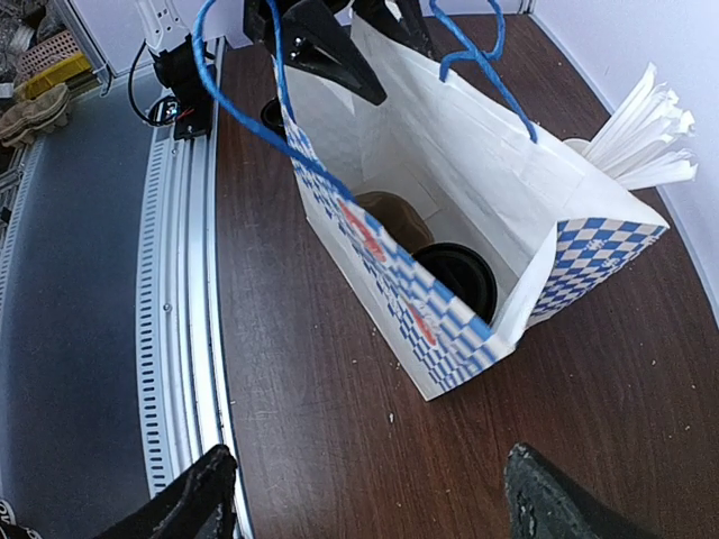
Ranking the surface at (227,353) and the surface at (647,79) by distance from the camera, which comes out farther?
the surface at (227,353)

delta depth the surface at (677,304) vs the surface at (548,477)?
35.5 centimetres

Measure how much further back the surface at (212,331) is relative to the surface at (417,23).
23.9 centimetres

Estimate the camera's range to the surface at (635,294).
43.7 centimetres

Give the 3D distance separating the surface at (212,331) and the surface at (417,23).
40.1 centimetres

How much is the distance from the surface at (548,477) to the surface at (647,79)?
42.3 centimetres

